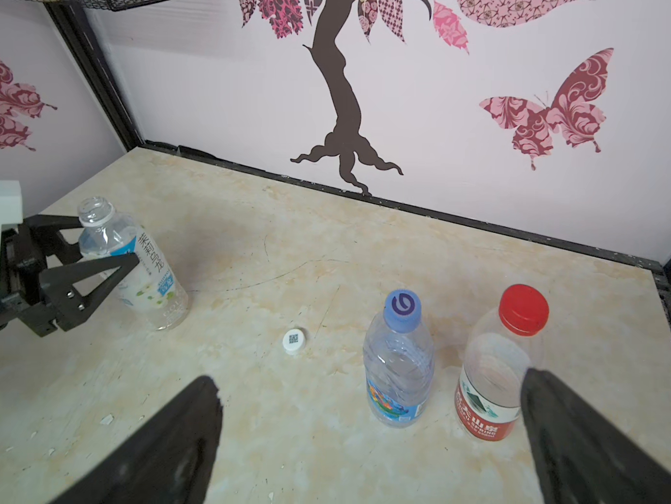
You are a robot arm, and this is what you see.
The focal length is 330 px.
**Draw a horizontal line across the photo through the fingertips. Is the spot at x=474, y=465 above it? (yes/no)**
no

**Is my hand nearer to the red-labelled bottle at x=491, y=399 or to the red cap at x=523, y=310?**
the red cap

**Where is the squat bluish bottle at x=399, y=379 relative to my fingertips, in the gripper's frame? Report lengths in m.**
right 0.023 meters, down 0.175 meters and forward 0.136 meters

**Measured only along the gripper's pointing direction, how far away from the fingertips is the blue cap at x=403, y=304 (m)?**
0.148 meters

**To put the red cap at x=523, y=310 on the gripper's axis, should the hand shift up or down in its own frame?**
down

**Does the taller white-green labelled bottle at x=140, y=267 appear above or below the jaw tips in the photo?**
above

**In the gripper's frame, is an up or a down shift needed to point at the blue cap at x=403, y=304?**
down

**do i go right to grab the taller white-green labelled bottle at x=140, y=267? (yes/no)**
no

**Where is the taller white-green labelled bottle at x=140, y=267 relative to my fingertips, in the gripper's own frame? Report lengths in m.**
left 0.281 meters, down 0.150 meters and forward 0.255 meters

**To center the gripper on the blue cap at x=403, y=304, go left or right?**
right

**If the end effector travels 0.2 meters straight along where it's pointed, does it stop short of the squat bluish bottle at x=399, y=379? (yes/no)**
no

